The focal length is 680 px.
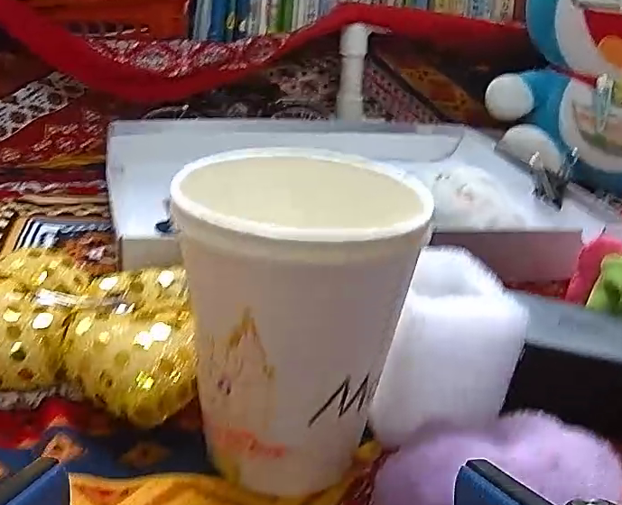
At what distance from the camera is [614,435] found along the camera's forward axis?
0.822 feet

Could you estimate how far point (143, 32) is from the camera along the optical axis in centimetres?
55.6

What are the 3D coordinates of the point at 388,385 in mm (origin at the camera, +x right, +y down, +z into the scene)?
(26, 44, 220)

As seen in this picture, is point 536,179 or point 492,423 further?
point 536,179

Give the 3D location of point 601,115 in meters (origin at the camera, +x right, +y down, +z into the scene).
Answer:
(0.248, -0.119, 0.530)

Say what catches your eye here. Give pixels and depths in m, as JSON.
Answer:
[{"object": "paper cup", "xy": [297, 313], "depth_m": 0.179}, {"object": "lilac fluffy ball", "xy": [568, 461], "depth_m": 0.183}, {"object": "gold sequin scrunchie", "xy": [72, 327], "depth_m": 0.236}]

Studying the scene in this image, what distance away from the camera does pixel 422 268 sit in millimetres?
247

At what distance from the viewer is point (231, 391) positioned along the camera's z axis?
0.646 ft

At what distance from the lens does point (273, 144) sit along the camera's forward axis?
530 mm

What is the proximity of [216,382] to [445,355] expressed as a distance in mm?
76

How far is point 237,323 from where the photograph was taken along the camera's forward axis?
18.4 cm

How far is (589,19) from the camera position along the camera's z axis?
19.78 inches

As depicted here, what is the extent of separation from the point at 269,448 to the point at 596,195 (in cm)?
46.8

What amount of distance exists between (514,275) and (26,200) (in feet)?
1.003

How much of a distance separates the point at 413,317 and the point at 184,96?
0.402m

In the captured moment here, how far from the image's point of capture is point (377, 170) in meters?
0.222

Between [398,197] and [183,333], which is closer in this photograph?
[398,197]
